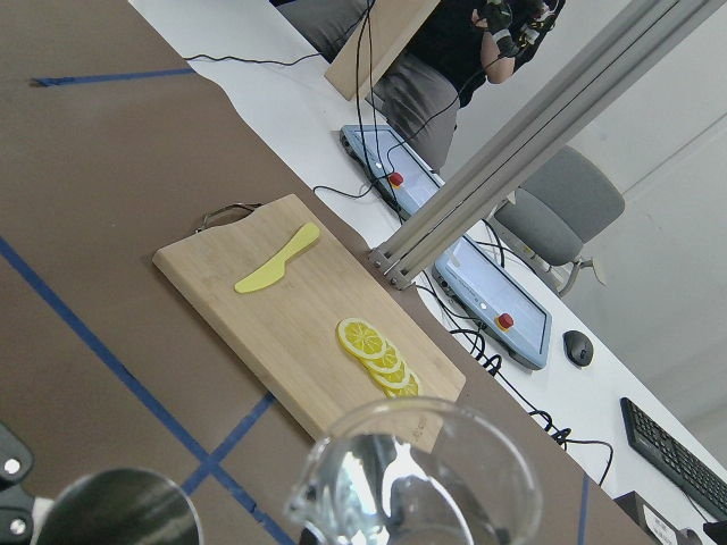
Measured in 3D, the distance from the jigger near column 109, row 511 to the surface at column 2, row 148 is 17.0 inches.
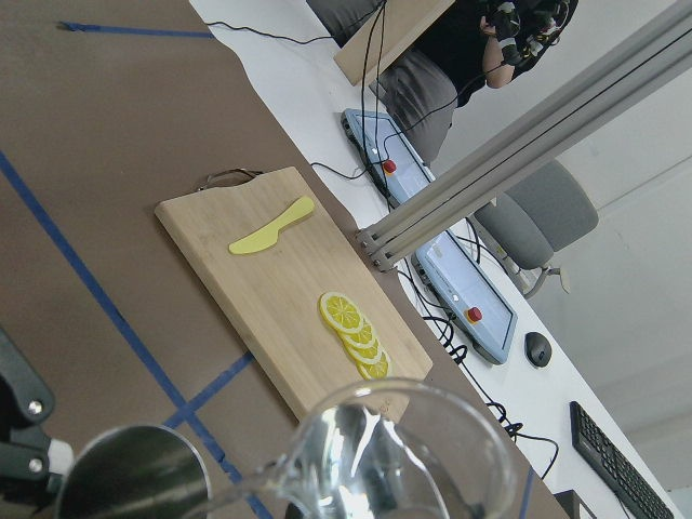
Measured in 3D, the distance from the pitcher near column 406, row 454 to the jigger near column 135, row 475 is 3.7 inches.
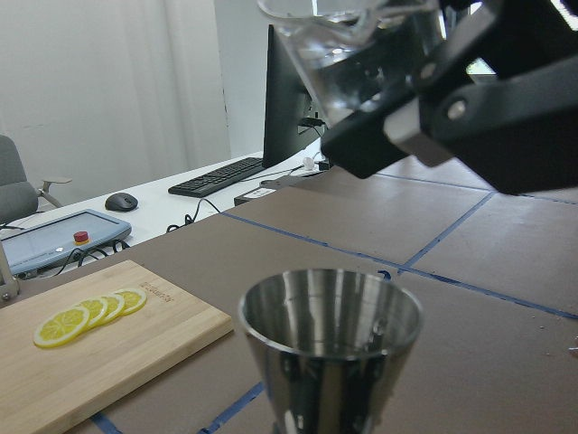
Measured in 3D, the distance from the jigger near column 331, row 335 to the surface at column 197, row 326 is 10.1 inches.
